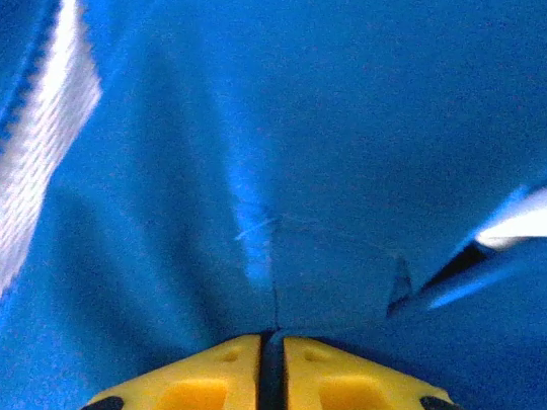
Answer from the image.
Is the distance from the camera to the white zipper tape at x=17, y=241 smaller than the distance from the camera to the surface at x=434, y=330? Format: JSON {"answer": false}
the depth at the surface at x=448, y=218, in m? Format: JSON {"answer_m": 0.085}
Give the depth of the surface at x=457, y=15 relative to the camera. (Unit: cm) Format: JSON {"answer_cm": 8.4}
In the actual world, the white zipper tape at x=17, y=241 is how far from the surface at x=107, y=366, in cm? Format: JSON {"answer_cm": 4.8}
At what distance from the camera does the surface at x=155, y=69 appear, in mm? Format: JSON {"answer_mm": 101}
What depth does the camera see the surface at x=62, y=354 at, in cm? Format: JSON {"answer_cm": 9.7}
